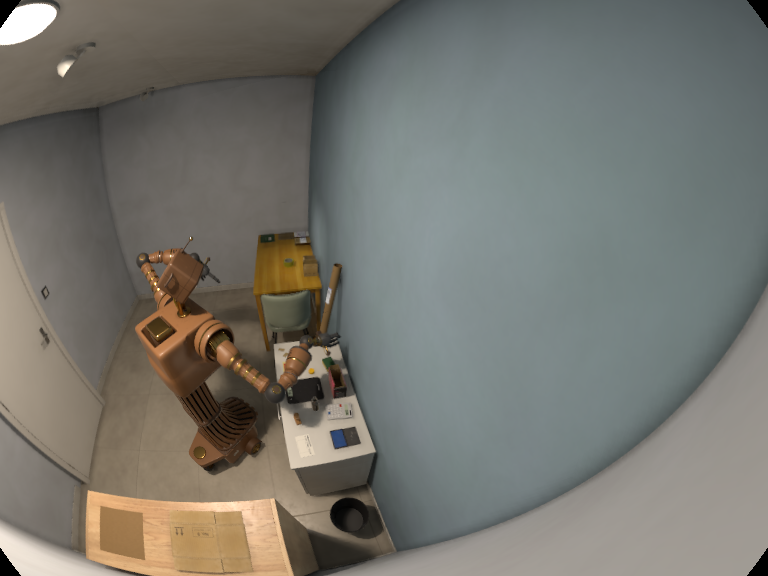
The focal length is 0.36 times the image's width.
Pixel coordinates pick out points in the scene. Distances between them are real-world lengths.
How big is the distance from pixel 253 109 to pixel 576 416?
326.4 cm

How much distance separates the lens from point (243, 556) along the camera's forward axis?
52.9cm

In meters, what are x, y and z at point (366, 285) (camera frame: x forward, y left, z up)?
(1.166, 0.073, 0.010)

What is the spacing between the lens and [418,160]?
0.647m

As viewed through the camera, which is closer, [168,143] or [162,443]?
[162,443]

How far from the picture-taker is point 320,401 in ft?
4.913

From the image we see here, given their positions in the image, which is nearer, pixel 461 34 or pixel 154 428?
pixel 461 34

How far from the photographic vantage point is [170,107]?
186.4 centimetres

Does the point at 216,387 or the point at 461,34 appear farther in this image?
the point at 216,387

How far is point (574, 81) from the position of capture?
230 millimetres

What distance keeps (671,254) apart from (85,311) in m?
3.572

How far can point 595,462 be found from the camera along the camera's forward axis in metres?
0.252

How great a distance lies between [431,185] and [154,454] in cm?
266.7

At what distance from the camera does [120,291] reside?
93.03 inches

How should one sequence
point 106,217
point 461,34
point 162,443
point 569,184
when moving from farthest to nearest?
point 106,217, point 162,443, point 461,34, point 569,184

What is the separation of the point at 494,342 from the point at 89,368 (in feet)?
10.935

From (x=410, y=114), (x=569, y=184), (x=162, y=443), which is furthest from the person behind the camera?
(x=162, y=443)

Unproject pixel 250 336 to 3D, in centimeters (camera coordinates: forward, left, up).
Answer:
(274.5, 143.8, -52.2)

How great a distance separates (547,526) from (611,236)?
0.322 m

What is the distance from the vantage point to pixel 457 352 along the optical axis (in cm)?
57.9

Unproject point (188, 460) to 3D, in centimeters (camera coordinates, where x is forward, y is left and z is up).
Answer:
(151.1, 153.0, -135.0)

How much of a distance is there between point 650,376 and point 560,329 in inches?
5.79

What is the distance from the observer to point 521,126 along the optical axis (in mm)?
338
